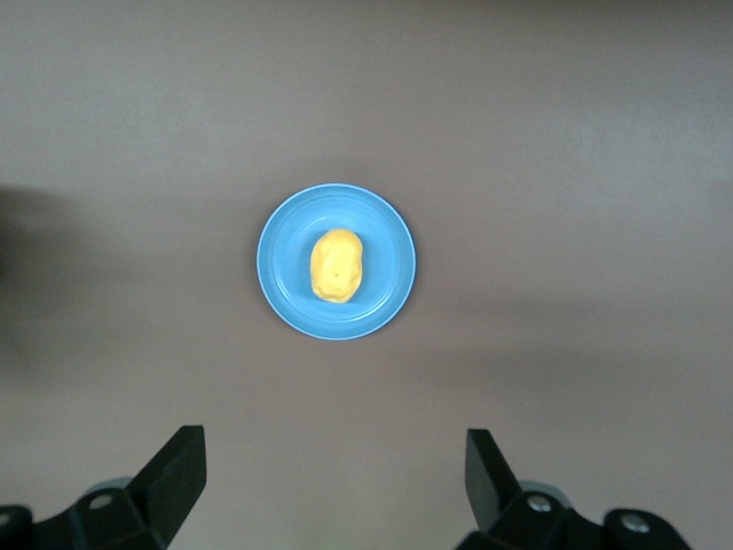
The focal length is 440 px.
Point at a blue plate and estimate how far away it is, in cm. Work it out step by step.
Pixel: (326, 206)
Endpoints: (257, 261), (415, 261)
Size in pixels = 415 − 257 = 158 px
Real size ≈ 20.1 cm
Distance from the camera = focal length × real size ÷ size in pixels = 440 × 20.1 ÷ 158 = 56.0 cm
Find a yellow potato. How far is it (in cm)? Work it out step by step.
Pixel: (337, 251)
Endpoints: (334, 301), (337, 229)
Size in pixels = √((337 − 334)² + (301 − 229)²) = 72 px
Real size ≈ 8.7 cm
Distance from the camera = focal length × real size ÷ size in pixels = 440 × 8.7 ÷ 72 = 53.2 cm
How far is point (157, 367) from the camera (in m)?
0.61
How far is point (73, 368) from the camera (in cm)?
60.7
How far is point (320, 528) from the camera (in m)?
0.65
